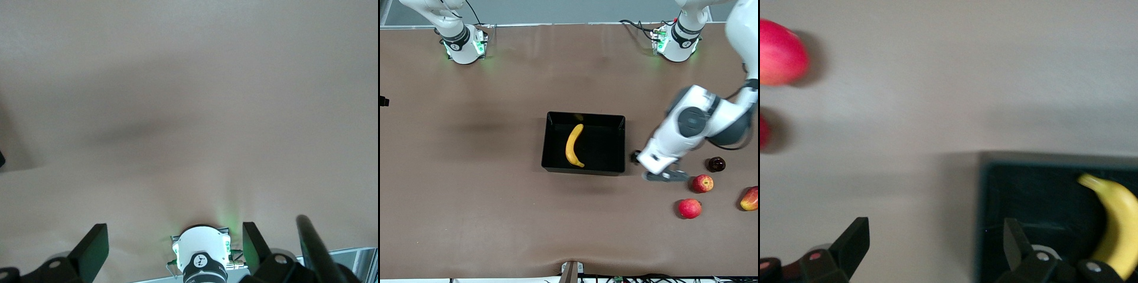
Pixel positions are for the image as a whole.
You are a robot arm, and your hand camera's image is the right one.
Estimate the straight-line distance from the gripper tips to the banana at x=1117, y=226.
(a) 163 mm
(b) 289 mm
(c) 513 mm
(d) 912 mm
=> b
